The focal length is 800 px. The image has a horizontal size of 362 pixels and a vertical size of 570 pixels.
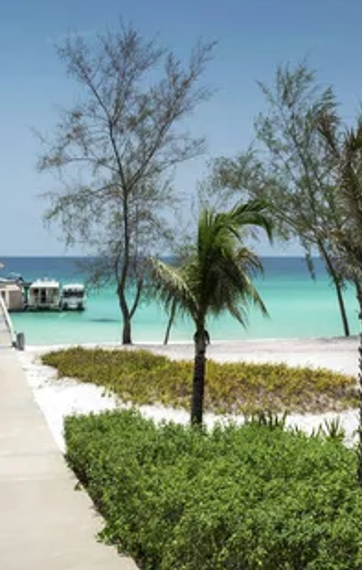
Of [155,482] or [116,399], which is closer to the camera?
[155,482]

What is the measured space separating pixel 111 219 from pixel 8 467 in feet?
69.7

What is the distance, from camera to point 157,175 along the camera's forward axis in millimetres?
31674

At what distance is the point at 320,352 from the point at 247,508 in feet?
72.1

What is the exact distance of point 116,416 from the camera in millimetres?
11657

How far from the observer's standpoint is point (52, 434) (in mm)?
13452

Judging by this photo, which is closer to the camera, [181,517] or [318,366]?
[181,517]

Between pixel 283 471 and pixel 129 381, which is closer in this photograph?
pixel 283 471

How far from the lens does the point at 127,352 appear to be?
1000 inches

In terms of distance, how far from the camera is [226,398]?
17.8 m

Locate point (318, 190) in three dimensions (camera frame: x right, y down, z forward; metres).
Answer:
(5.48, -3.76, 31.50)

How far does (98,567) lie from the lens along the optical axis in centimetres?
717

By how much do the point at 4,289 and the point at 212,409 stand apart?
4924 cm

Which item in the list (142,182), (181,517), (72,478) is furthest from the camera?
(142,182)

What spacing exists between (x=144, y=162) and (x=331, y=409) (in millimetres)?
16698

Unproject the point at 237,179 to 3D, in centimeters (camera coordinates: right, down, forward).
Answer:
(233, -431, 3231)

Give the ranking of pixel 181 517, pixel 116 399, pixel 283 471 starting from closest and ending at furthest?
pixel 181 517
pixel 283 471
pixel 116 399

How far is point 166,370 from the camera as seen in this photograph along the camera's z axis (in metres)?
21.0

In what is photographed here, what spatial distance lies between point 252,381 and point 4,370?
22.8ft

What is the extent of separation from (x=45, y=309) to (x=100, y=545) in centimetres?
6122

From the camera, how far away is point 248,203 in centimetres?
1355

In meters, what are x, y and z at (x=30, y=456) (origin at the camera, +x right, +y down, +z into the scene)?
(-2.15, 2.43, 11.78)

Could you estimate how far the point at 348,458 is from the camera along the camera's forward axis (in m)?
8.88
